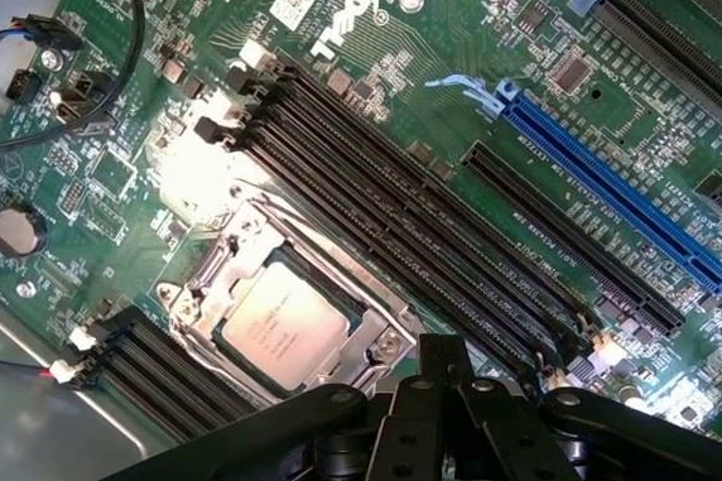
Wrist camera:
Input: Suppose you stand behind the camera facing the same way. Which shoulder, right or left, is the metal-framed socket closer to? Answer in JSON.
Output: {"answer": "left"}
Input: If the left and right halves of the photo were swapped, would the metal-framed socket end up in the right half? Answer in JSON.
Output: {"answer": "yes"}
